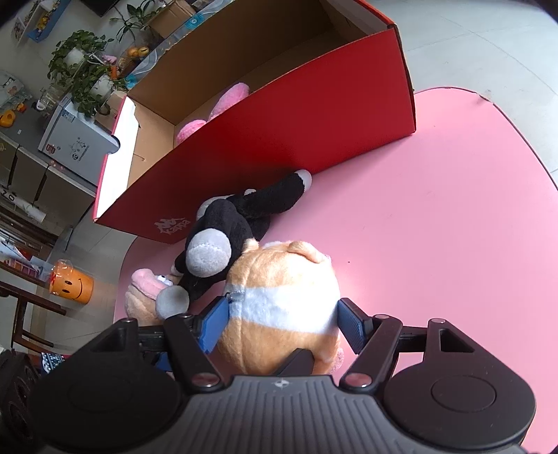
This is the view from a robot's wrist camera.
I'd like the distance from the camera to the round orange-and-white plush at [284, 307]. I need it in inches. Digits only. 5
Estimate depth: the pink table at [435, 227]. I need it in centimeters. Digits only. 16
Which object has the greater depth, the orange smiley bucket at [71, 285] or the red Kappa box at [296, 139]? orange smiley bucket
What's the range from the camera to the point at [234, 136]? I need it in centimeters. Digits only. 17
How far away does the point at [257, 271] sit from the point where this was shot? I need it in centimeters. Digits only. 13
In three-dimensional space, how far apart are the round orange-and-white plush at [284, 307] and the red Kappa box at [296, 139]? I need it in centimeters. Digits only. 13
